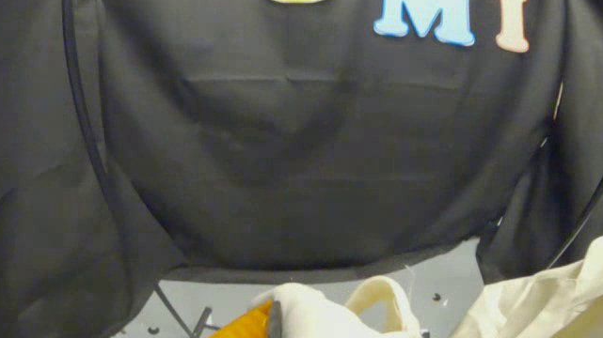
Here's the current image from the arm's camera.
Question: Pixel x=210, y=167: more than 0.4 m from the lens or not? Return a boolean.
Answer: true

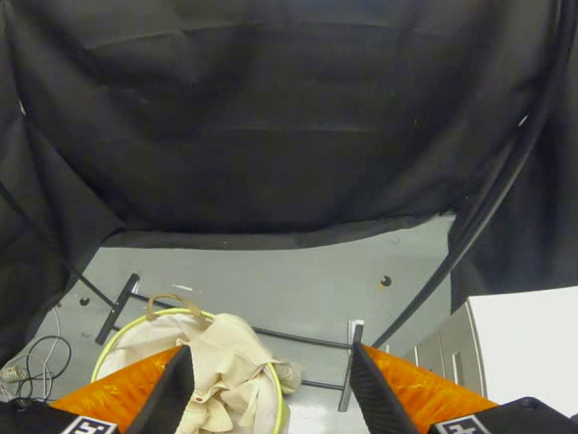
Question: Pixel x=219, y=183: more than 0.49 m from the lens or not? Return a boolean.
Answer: true

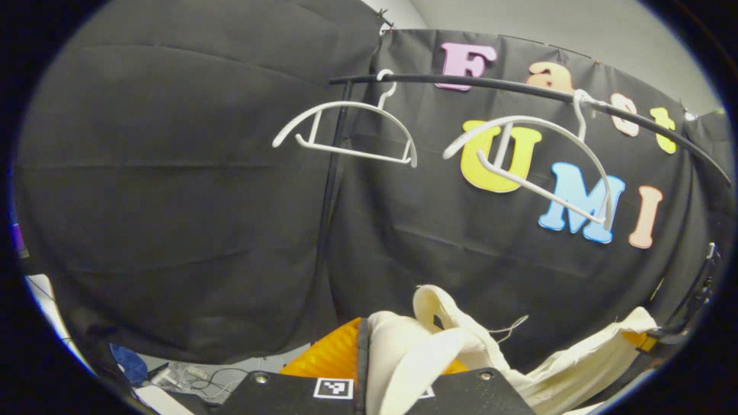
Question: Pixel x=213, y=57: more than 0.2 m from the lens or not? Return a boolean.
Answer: true

